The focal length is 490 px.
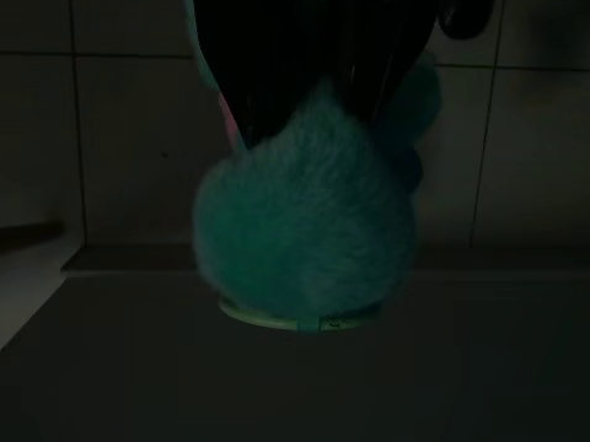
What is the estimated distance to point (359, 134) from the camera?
0.257 ft

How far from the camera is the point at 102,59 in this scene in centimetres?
63.6

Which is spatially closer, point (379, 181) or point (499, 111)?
point (379, 181)

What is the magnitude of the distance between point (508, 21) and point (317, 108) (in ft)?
2.464

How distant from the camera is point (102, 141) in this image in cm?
67.1

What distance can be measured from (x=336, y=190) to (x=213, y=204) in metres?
0.023

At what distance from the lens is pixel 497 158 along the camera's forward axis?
30.14 inches

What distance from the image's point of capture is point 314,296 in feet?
0.273

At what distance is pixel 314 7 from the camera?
8.2 cm

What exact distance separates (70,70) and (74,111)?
0.054 meters

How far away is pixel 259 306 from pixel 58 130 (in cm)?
67.0

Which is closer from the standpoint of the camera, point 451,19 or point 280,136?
point 280,136

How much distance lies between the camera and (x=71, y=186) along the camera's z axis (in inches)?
26.83

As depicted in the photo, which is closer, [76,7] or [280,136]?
[280,136]

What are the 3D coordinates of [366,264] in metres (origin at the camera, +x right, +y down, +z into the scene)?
(0.012, 0.007, 0.081)

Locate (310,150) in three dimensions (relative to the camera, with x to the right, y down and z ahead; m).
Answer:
(0.002, -0.011, 0.077)

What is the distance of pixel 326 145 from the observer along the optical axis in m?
0.076

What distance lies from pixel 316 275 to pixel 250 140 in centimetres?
2.5

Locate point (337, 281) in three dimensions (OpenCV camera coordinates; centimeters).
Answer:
(0.7, 1.0, 8.1)

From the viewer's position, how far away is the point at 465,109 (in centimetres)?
73.8

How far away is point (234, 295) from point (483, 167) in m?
0.745
